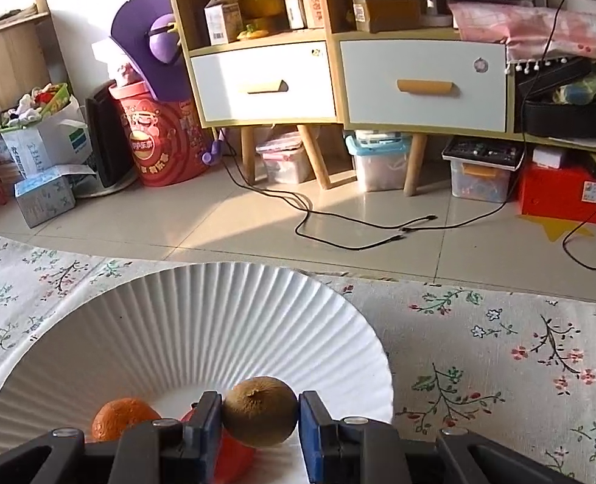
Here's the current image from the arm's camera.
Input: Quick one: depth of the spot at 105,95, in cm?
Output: approximately 124.9 cm
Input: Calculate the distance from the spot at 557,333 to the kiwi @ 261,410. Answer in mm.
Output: approximately 198 mm
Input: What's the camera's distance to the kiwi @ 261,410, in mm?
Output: approximately 131 mm
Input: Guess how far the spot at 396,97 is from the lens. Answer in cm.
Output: approximately 93.9 cm
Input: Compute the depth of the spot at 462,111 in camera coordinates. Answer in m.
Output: approximately 0.900 m
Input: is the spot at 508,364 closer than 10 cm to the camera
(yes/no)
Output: no
